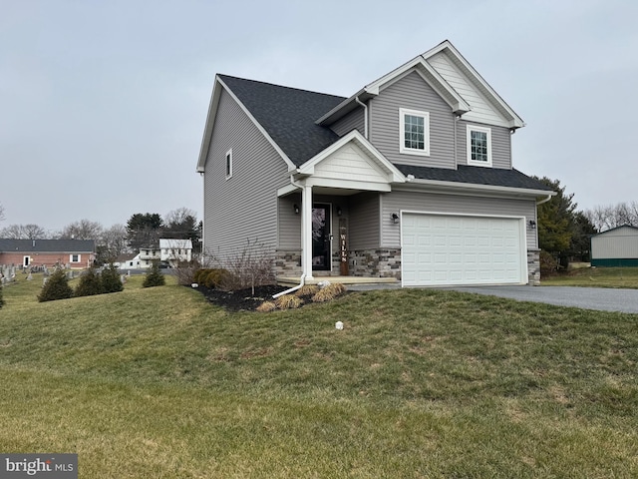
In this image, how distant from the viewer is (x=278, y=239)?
12297mm

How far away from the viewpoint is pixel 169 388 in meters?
5.18

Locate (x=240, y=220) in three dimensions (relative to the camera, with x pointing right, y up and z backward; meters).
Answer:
(-2.70, 0.67, -15.46)

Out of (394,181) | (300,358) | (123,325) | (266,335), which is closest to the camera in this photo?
(300,358)

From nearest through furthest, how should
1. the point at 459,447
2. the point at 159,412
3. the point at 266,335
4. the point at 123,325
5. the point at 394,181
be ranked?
1. the point at 459,447
2. the point at 159,412
3. the point at 266,335
4. the point at 123,325
5. the point at 394,181

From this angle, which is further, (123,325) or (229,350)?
(123,325)

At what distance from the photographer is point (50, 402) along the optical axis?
476cm

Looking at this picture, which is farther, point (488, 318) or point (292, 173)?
point (292, 173)

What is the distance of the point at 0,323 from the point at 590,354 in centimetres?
1312

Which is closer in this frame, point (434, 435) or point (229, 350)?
point (434, 435)

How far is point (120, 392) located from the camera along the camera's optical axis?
5074 millimetres

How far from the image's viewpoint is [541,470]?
2971 mm

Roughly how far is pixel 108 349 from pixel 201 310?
7.31 feet

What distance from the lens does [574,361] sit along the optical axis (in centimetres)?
502

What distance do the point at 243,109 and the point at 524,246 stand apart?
10.0m

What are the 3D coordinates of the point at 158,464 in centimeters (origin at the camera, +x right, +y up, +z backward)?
(-112, -156, -311)

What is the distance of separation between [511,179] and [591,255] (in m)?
31.8

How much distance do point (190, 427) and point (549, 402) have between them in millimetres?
3284

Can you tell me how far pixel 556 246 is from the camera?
3097 centimetres

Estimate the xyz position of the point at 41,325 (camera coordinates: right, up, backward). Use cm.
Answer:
(-661, -205, -1066)

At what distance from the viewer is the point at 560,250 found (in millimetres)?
31859

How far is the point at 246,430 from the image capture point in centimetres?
373

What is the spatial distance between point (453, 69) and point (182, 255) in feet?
45.0
